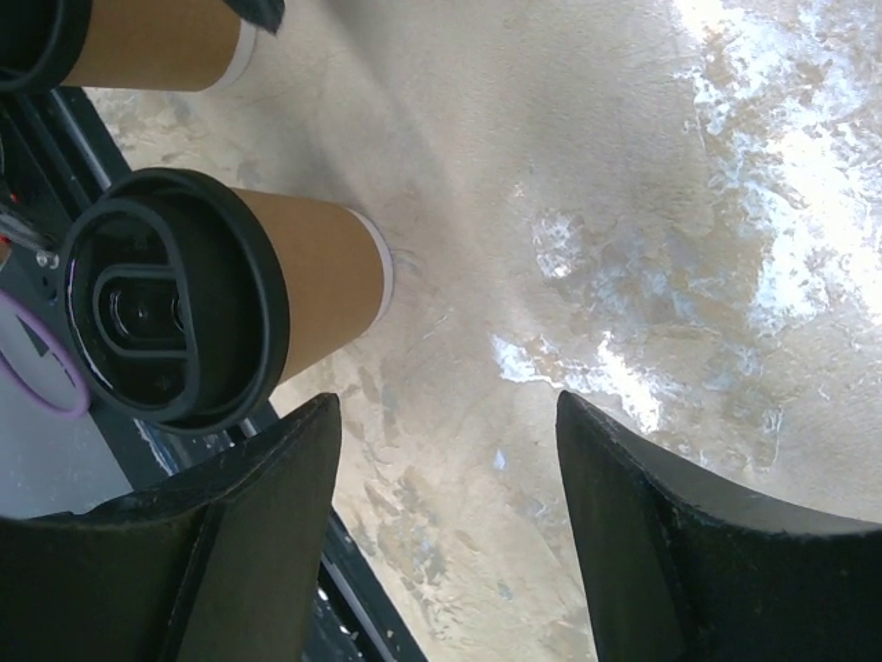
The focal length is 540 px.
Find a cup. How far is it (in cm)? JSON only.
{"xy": [207, 290], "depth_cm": 15.2}
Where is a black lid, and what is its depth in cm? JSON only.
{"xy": [44, 33], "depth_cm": 17.7}
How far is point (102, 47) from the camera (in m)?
0.189
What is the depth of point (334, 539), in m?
0.309
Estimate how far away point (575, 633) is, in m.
0.250
